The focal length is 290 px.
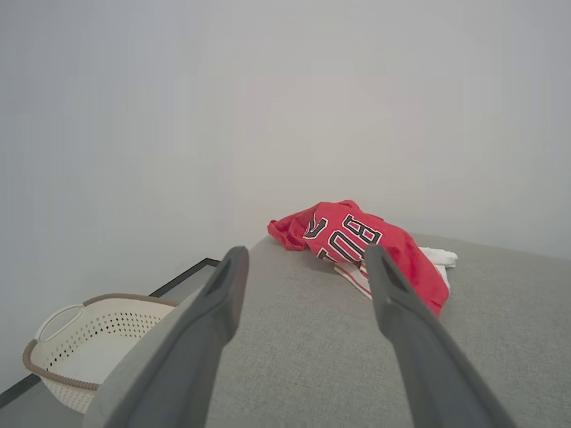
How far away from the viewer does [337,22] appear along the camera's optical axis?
0.64m

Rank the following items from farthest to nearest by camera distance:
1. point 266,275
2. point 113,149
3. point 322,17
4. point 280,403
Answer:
1. point 113,149
2. point 322,17
3. point 266,275
4. point 280,403

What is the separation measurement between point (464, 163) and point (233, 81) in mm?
623

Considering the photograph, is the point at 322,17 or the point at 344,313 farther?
the point at 322,17

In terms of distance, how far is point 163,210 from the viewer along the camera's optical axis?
1000mm

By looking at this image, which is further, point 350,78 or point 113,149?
point 113,149

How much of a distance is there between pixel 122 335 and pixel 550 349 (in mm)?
842

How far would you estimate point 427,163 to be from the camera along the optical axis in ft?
2.19

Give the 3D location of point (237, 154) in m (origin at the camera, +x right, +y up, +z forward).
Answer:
(-0.145, 0.177, 0.886)

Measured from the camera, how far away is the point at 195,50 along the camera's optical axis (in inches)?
31.77

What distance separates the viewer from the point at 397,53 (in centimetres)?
60.9

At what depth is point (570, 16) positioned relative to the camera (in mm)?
463

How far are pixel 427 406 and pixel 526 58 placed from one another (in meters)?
0.73

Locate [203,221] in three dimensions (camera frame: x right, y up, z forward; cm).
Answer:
(-28.4, -2.6, 104.5)

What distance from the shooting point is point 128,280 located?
0.97 metres

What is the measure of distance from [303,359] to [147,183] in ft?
2.67

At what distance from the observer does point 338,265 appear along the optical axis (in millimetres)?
415

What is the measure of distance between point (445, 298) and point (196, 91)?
82.7 cm

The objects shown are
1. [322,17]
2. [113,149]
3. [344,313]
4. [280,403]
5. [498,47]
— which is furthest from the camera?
[113,149]

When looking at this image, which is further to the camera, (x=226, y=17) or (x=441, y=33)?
(x=226, y=17)

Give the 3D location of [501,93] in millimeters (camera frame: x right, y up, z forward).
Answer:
(445, 251, 556)

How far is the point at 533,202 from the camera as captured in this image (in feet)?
1.98

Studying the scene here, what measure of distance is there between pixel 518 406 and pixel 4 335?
102.6 centimetres
